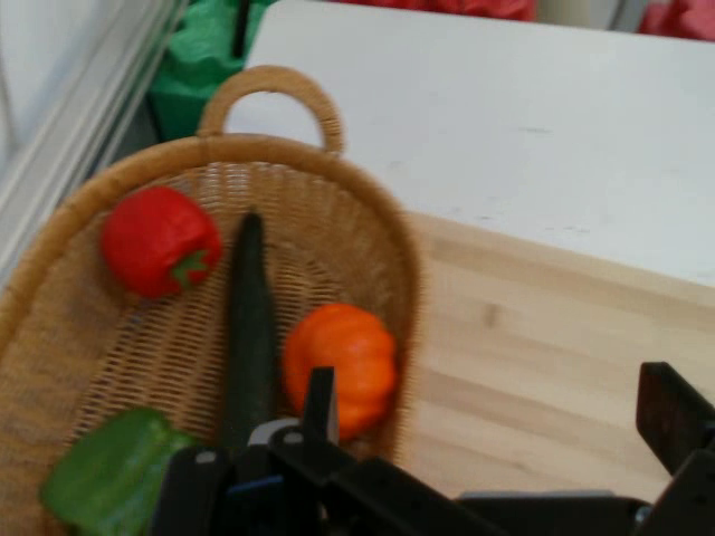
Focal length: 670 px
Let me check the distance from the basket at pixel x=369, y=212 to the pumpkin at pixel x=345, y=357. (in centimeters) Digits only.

13.6

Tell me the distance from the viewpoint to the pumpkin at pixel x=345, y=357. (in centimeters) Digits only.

39.1

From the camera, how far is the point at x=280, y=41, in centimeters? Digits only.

71.1

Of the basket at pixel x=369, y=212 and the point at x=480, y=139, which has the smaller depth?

basket at pixel x=369, y=212

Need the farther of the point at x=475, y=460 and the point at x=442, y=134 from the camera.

point at x=442, y=134

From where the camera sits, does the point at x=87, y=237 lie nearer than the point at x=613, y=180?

Yep.

